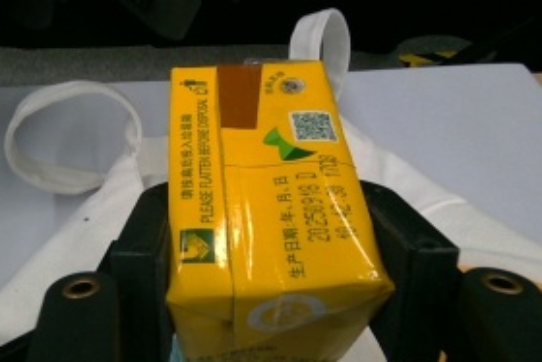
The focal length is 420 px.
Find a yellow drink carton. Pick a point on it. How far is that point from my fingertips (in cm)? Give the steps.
Where the fingertips would meet: pixel (260, 208), depth ≈ 11.2 cm
Yellow drink carton: pixel (281, 287), depth ≈ 6.7 cm
Forward = object depth - fingertip depth = 6.7 - 11.2 = -4.5 cm
Right of the fingertips ≈ 0.0 cm
Down from the fingertips ≈ 1.0 cm
Total distance = √(forward² + right² + down²) = √((-4.5)² + 0.0² + 1.0²) = 4.6 cm
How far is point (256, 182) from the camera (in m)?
0.079
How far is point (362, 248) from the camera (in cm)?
7.2
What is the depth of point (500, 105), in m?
0.384
